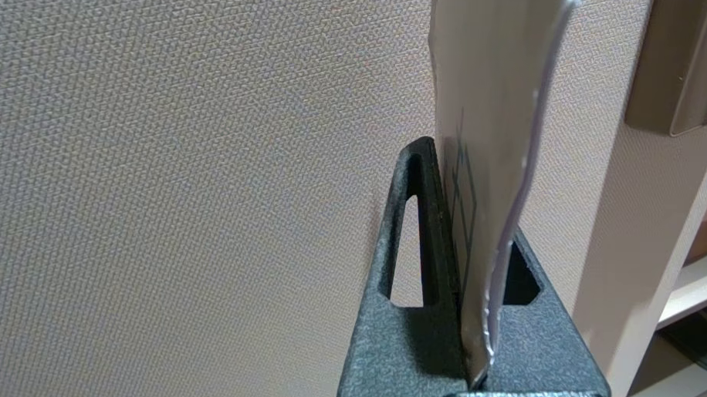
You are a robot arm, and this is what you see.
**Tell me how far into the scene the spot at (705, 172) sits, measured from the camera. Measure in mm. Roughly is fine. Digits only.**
268

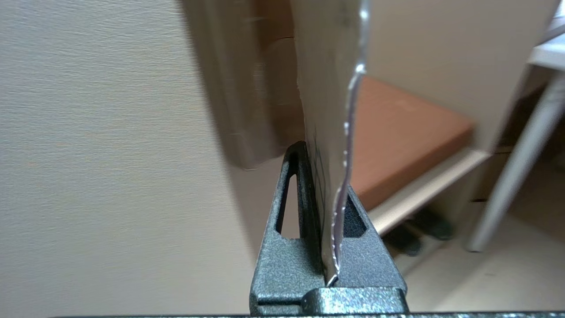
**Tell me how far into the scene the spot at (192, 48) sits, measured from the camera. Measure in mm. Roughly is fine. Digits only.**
143

